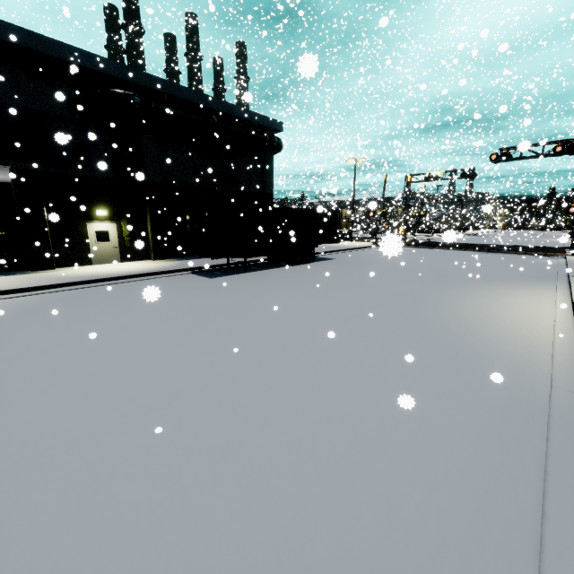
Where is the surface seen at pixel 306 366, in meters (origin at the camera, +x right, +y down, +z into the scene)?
(0.37, 1.54, 5.58)

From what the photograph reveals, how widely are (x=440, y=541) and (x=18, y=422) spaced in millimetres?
5284

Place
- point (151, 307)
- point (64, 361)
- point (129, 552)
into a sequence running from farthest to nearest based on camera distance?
point (151, 307) → point (64, 361) → point (129, 552)

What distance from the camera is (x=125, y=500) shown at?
2.87 metres

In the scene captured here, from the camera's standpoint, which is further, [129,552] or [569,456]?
[569,456]

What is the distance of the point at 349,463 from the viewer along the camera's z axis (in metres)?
3.33

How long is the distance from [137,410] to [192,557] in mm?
2385

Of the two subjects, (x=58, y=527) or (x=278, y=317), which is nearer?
(x=58, y=527)

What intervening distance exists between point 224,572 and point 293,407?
2.18 meters

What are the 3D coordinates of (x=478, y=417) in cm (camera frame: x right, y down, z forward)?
(275, 187, 412)

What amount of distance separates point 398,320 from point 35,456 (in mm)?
7899

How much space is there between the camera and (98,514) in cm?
274

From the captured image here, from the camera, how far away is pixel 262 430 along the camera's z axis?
3846mm

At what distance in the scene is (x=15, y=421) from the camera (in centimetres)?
399

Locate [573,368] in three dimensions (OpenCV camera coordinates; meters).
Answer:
(5.39, 1.53, 5.39)

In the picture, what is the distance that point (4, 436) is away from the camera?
372cm

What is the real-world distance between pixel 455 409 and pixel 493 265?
18387mm

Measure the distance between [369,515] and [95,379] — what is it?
480 centimetres

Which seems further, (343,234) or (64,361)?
(343,234)

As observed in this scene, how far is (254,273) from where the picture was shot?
50.9 ft

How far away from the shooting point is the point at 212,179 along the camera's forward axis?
70.5 feet

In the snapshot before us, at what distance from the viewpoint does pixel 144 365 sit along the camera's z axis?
5582 mm

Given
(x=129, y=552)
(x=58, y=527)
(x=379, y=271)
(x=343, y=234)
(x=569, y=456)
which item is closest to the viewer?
(x=129, y=552)
